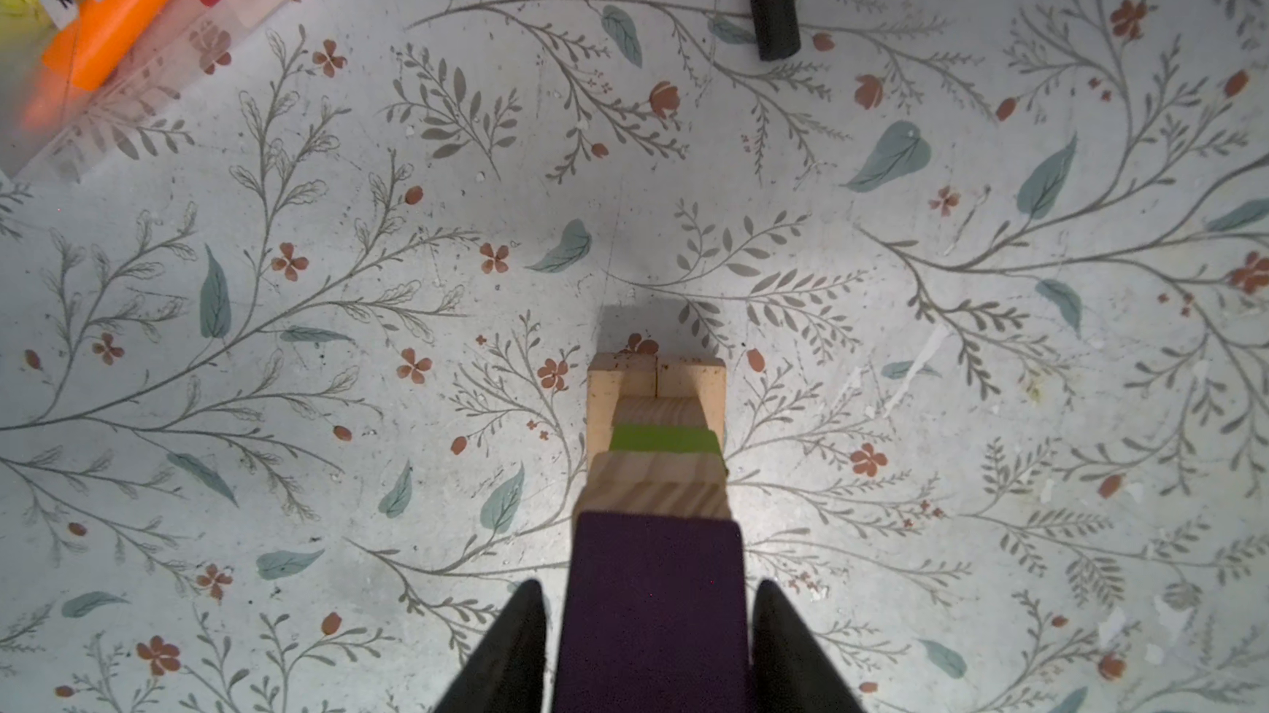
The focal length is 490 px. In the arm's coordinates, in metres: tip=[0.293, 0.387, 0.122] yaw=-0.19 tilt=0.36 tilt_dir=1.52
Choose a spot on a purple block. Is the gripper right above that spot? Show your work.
Purple block: at (654, 657)
Where the gripper would land: (645, 607)
Offset right in the image ≈ 0.003 m
Offset up in the image ≈ 0.008 m, after correcting for the viewing angle (in raw pixels, the point is below the landing spot)
Image right, in the arm's axes = (cos(yaw), sin(yaw)) = (cos(-0.19), sin(-0.19)) = (0.982, -0.189)
Image up, in the arm's axes = (-sin(yaw), cos(yaw)) = (0.189, 0.982)
Move = offset right × image right + offset up × image up = 0.003 × (0.982, -0.189) + 0.008 × (0.189, 0.982) = (0.004, 0.007) m
Goal = tip + move = (0.293, 0.387) + (0.004, 0.007) = (0.297, 0.394) m
Distance to move = √(0.004² + 0.007²) = 0.008 m
Lined up (within 0.02 m)? 0.008 < 0.02, so yes
